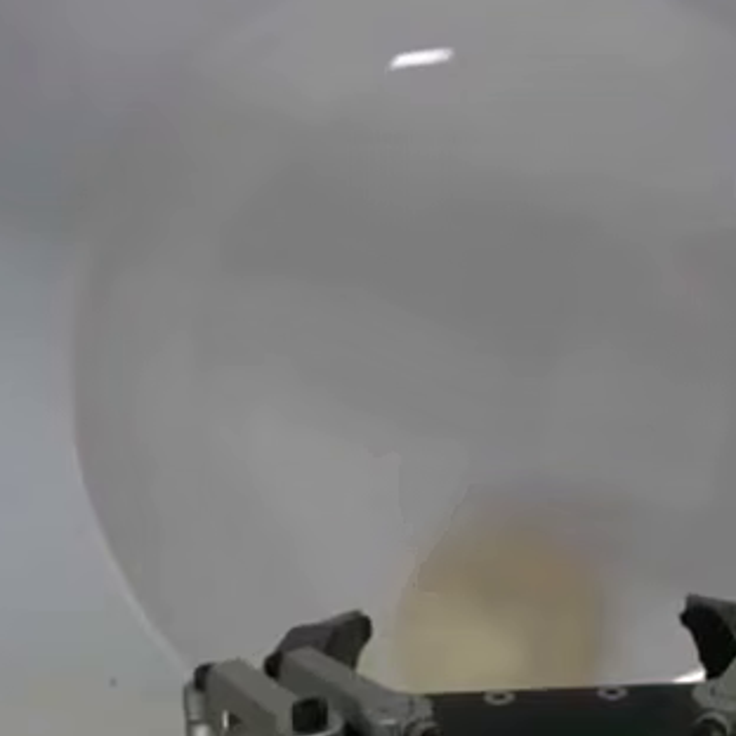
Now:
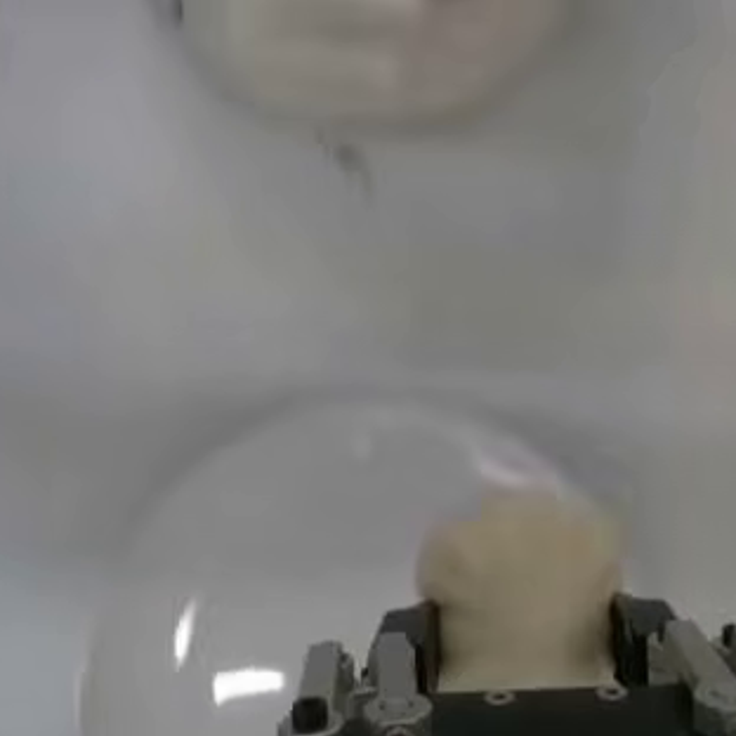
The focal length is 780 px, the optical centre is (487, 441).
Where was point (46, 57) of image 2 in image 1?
out of view
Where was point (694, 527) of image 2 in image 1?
out of view
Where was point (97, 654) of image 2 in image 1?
[119, 288]
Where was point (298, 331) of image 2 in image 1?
out of view
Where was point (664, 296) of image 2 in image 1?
out of view
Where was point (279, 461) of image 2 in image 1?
[394, 40]
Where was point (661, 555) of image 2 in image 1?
out of view
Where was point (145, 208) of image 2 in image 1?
out of view
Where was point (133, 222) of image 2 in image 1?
out of view
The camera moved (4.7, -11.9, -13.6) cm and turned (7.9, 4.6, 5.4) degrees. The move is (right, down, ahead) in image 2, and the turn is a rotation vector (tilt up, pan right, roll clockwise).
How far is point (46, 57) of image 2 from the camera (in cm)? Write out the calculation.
Match in image 1: out of view, so can't triangulate
Depth ≈ 45.0 cm
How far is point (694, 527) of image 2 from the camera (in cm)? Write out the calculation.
Match in image 1: out of view, so can't triangulate
Depth ≈ 51.2 cm
